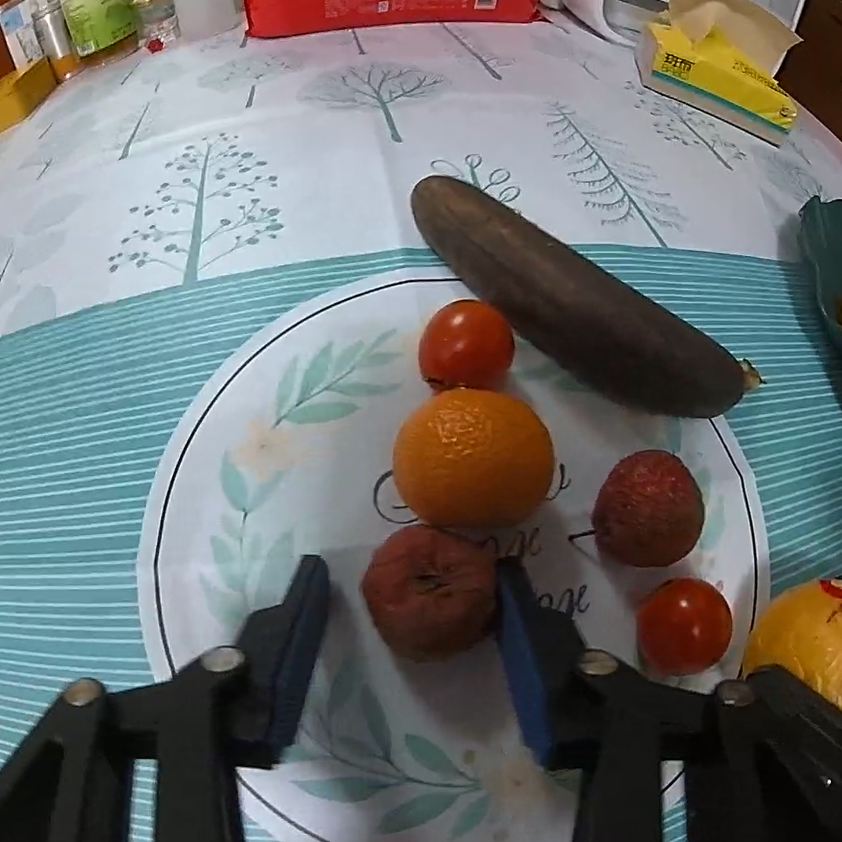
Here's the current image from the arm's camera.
Input: To grasp the wrinkled brown fruit at [429, 605], what opening width is needed? Give it in cm. Roughly is fine.
Output: 3 centimetres
Input: which is nearer, the blackened banana at [576, 309] or the wrinkled brown fruit at [429, 605]
Output: the wrinkled brown fruit
Input: I want to know how far the wrinkled brown fruit at [429, 605] is from the lychee at [646, 511]. Give it in cm. Roughly is fine.
Output: 6 centimetres
